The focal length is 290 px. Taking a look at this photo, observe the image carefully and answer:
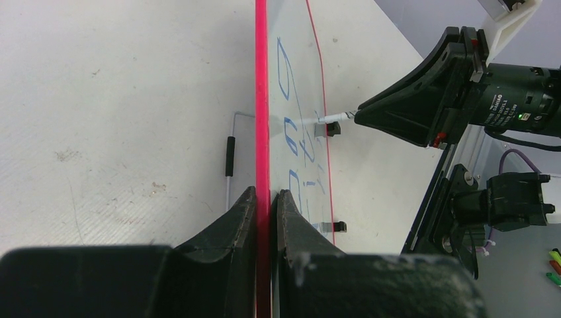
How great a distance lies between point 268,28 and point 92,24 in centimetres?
30.4

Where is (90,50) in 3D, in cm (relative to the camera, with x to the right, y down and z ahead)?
(-22.2, -13.2, 33.4)

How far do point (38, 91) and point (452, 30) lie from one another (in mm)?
416

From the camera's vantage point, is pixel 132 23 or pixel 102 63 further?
pixel 132 23

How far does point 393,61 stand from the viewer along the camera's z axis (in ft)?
1.922

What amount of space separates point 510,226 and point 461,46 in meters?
0.371

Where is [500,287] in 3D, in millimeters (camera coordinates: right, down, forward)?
(444, 249, 565)

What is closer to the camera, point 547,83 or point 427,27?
point 547,83

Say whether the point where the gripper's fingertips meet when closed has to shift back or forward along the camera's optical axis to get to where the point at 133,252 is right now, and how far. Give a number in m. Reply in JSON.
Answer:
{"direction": "back", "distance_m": 0.116}

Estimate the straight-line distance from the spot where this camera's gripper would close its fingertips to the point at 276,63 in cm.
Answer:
7.7

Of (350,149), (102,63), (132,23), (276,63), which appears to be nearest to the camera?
(276,63)

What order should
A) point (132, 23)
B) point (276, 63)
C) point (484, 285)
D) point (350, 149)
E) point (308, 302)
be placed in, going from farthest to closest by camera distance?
1. point (484, 285)
2. point (350, 149)
3. point (132, 23)
4. point (276, 63)
5. point (308, 302)

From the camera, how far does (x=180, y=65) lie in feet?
1.243

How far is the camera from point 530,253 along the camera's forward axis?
0.642 m

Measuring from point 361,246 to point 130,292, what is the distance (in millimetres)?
448

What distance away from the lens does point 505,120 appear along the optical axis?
249 mm

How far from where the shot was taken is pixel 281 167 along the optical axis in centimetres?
15.2

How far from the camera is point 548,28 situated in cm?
52.4

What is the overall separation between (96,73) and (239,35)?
0.205m

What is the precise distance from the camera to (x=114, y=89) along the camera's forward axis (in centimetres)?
33.5

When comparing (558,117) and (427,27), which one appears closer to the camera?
(558,117)

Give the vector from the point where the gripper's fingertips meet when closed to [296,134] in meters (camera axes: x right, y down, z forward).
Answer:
(0.018, -0.037, 0.056)

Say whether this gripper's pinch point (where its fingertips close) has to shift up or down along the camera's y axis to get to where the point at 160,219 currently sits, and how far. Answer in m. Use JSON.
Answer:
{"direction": "down", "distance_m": 0.048}

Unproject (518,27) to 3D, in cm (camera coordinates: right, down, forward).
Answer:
(17.6, -9.9, 20.8)

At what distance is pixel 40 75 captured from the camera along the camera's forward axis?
12.02 inches

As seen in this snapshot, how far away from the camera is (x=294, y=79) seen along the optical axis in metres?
0.218

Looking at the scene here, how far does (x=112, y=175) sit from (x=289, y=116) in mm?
232
